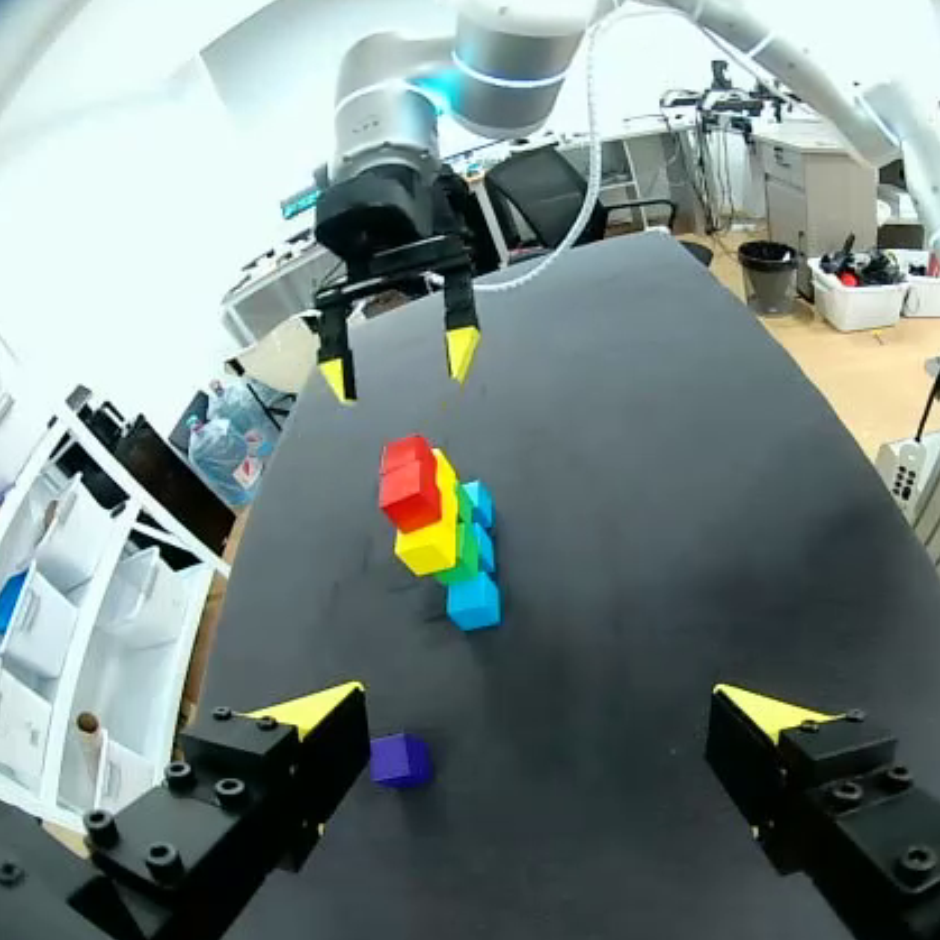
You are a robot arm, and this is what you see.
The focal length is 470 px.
(1) How wide is the red cube at [411, 503] from the gripper's point of view? In inches, please. Tell me briefly.
Solution: Best guess: 1.5 inches.
(2) Which of the blue cube at [472, 604] or the purple cube at [402, 766] is the shorter distance from the camera? Tell me briefly.
Solution: Going with the purple cube.
(3) Quick one: depth of the yellow cube at [427, 548]? In inches, please. Tell me briefly.
Solution: It's roughly 11.8 inches from the lens.
